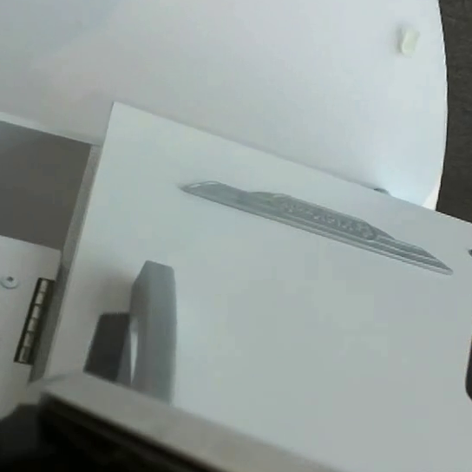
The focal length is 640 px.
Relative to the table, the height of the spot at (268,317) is 19.6cm.
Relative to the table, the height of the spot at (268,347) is 21.4cm.
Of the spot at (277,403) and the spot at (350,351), the spot at (277,403) is higher.
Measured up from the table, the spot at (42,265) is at 18.6cm.
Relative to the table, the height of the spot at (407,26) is 0.0cm.
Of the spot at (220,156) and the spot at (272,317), the spot at (220,156) is lower.
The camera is 38.8cm above the table.
